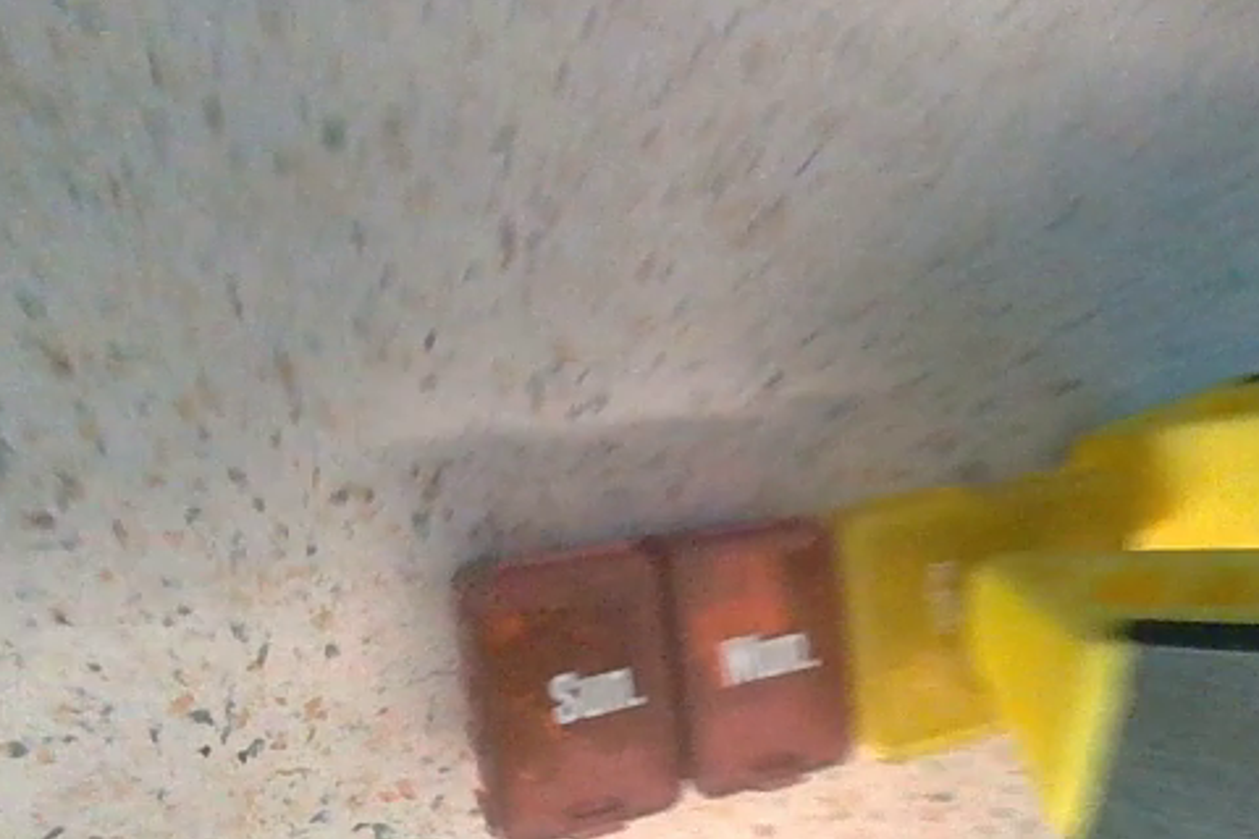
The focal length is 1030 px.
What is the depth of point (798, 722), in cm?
15.5
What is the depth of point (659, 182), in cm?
16.6
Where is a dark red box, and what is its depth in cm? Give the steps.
Location: (654, 688)
Edge pixels: (556, 554), (591, 835)
Apparent span = sqrt((591 - 556)^2 + (835 - 554)^2) = 283 px
Physical span ≈ 4.0 cm
Depth = focal length * physical span / apparent span = 1030 * 4.0 / 283 = 14.6 cm
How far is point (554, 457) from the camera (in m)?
0.162
